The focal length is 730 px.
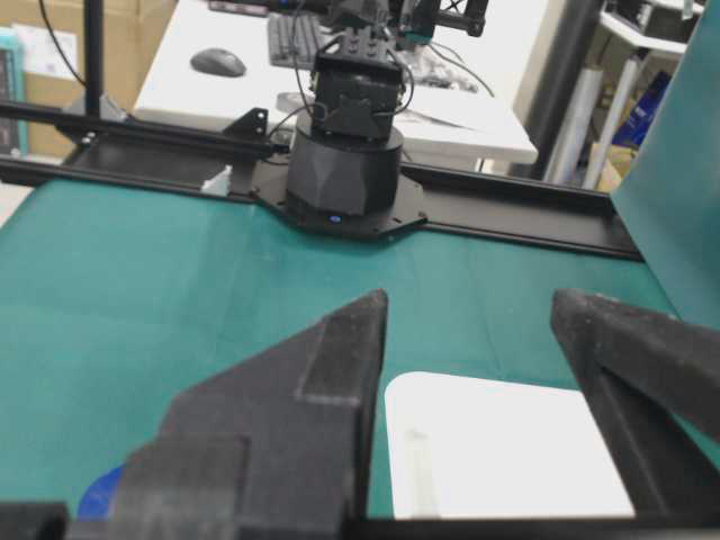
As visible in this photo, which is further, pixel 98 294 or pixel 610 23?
pixel 610 23

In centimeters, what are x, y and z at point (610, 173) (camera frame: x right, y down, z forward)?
(88.6, -37.1, 253.9)

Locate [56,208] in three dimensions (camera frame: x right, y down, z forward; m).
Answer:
(-0.312, -0.075, 0.764)

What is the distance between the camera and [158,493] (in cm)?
7.1

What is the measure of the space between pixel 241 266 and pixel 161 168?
0.821ft

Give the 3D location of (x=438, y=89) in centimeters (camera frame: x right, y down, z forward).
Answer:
(18.4, -42.4, 162.1)

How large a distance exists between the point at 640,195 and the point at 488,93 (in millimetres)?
796

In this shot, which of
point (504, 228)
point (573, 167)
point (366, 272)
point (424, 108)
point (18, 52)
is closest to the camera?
point (366, 272)

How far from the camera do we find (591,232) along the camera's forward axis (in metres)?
0.943

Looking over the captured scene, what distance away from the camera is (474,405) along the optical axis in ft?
1.768

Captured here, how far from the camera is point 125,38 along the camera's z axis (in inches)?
86.29

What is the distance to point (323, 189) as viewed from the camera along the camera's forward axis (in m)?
0.823

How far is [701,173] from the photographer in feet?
2.586

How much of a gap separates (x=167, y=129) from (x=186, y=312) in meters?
0.417

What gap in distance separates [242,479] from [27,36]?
2751 mm

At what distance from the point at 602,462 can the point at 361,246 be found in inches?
13.85

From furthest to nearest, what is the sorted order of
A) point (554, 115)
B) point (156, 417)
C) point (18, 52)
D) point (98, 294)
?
point (554, 115), point (18, 52), point (98, 294), point (156, 417)

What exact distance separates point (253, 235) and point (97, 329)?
0.746ft

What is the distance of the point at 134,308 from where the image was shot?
63.3 cm

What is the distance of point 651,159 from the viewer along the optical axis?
3.000 feet

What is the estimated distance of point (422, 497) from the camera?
1.617 ft

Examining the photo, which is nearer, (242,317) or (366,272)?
(242,317)

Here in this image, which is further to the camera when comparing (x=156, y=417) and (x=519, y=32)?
(x=519, y=32)
